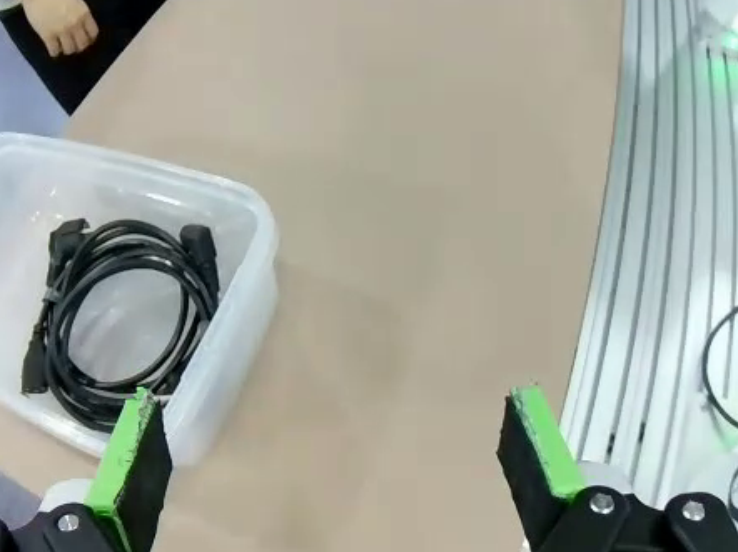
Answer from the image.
What's the z-distance of the surface at (x=152, y=64) from the camera?

Roughly 0.682 meters.

What's the z-distance of the surface at (x=201, y=150) from the camera?

Roughly 0.599 meters.

What's the z-distance of the surface at (x=12, y=125) from the camera?

Roughly 2.007 meters.

What's the z-distance of the surface at (x=321, y=291) from the camera?

Roughly 0.504 meters.

What's the z-distance of the surface at (x=149, y=84) from the camera?

Roughly 0.662 meters.

What's the z-distance of the surface at (x=712, y=267) from the camera?

Roughly 0.637 meters.

Estimate the camera's range to the surface at (x=111, y=2).

Roughly 0.886 meters.

Estimate the real-world distance between the surface at (x=321, y=291) and the surface at (x=111, y=2).

Roughly 0.725 meters.

